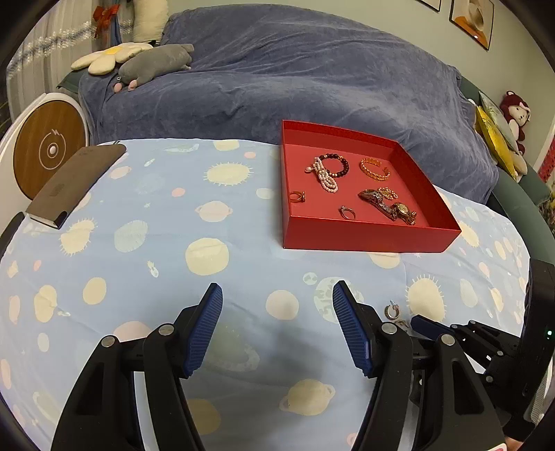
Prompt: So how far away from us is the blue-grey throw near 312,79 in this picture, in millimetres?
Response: 813 mm.

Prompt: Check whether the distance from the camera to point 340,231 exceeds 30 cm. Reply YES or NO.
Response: NO.

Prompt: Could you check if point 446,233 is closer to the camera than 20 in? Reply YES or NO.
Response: YES.

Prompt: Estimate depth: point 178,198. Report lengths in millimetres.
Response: 253 mm.

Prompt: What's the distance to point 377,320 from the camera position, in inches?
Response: 3.3 in.

